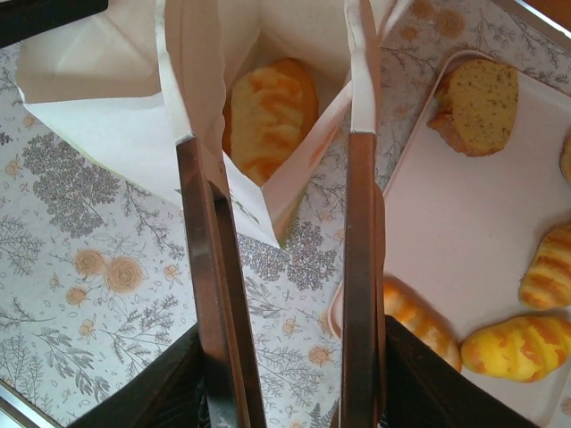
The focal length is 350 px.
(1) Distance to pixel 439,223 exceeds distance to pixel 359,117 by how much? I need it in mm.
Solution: 305 millimetres
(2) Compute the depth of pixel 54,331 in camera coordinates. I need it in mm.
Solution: 373 millimetres
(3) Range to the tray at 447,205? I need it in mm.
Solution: 402 millimetres
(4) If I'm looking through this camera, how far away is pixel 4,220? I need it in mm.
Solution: 387 millimetres
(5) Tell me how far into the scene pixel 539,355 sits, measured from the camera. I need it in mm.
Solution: 344 millimetres
